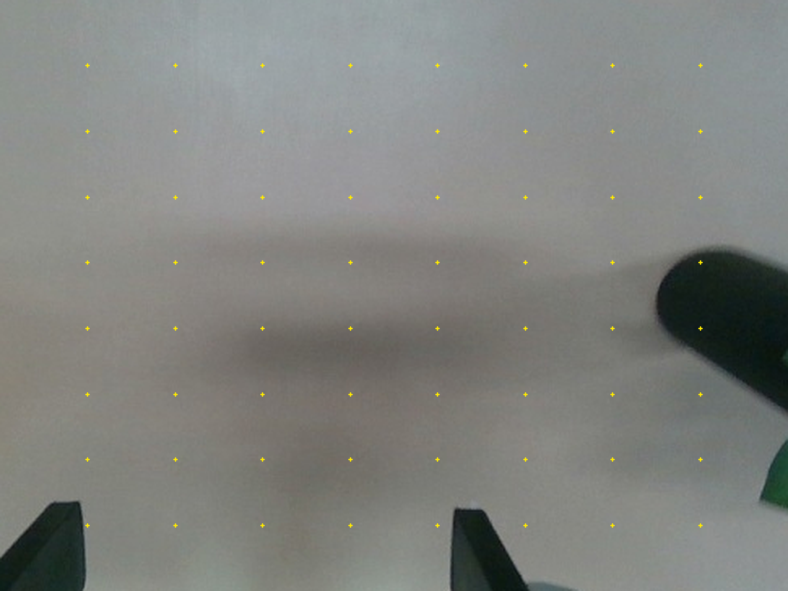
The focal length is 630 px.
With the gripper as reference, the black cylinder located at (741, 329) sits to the right.
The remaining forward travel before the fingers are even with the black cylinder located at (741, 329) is 0.283 metres.
